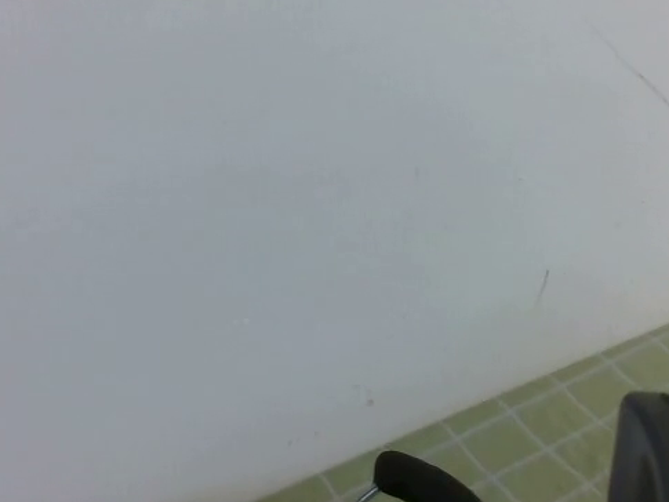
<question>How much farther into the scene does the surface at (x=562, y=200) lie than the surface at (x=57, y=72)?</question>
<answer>Approx. 0.172 meters</answer>
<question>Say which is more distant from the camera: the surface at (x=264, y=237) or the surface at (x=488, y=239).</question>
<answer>The surface at (x=488, y=239)</answer>
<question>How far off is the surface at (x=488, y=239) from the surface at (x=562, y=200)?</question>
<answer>Approx. 0.055 meters</answer>
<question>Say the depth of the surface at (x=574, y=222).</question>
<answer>Approx. 0.527 meters</answer>
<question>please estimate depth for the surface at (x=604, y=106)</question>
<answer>Approx. 0.491 meters</answer>
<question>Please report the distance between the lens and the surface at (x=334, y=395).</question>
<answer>Approx. 0.504 meters</answer>
